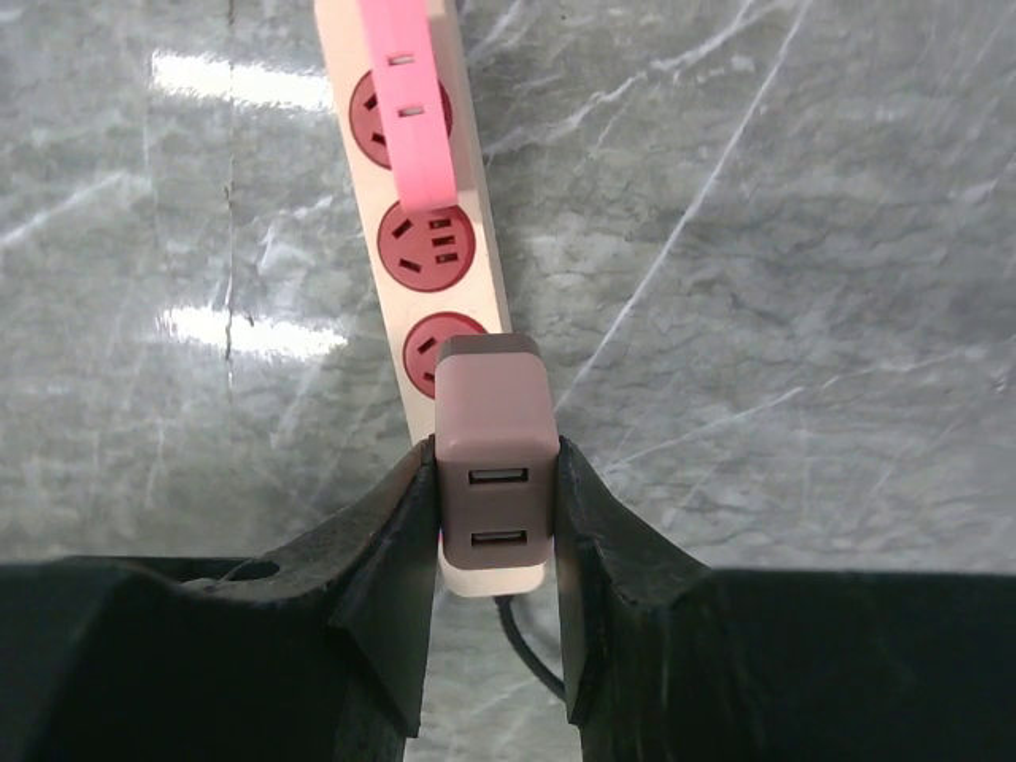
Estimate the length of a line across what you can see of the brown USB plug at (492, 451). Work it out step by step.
Real span ≈ 2.5 cm
Opposite edges: (435, 451), (558, 451)
Span in the image = 558 − 435 = 123 px
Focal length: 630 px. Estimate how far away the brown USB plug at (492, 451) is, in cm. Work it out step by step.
Depth = focal length × real span ÷ span in the image = 630 × 2.5 ÷ 123 = 12.8 cm
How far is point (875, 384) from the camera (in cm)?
26.7
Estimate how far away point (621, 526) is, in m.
0.095
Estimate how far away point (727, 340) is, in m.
0.266
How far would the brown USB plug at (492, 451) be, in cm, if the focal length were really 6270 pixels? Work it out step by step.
Depth = focal length × real span ÷ span in the image = 6270 × 2.5 ÷ 123 = 127.4 cm
